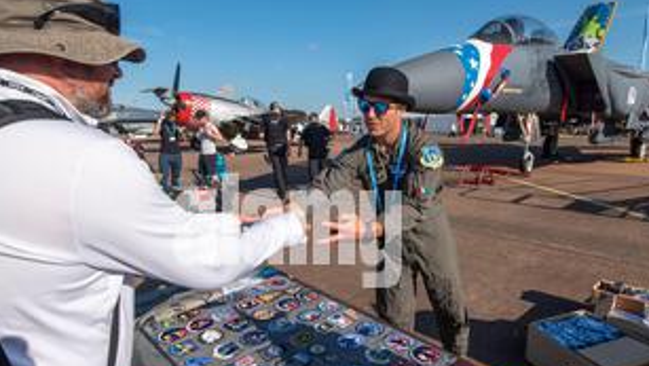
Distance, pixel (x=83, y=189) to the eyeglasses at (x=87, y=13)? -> 0.353 meters.
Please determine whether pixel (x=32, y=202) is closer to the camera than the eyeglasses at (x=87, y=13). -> Yes.
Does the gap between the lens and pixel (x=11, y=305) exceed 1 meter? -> No.
